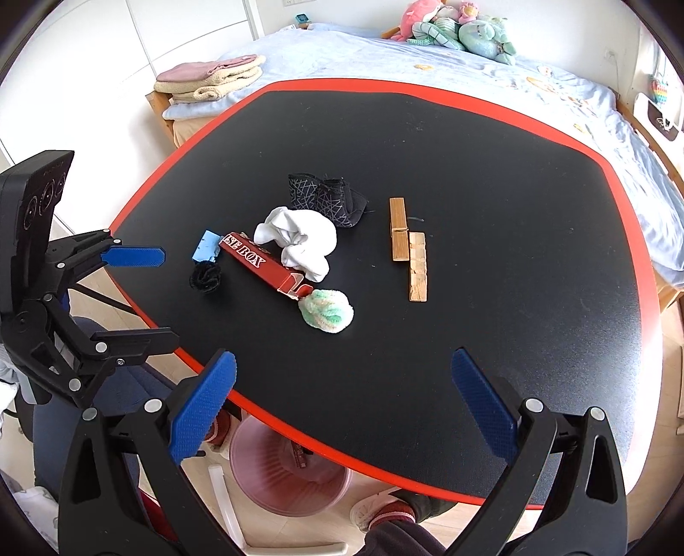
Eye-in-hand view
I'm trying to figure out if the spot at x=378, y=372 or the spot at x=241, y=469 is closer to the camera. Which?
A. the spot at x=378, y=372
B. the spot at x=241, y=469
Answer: A
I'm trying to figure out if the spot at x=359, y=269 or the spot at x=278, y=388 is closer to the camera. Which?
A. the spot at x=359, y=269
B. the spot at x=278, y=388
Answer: B
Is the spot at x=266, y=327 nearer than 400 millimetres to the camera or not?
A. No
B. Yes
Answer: B
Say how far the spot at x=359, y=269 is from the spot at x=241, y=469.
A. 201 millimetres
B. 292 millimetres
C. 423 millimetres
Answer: C
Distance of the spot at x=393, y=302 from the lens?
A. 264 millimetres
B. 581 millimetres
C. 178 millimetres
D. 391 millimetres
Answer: C
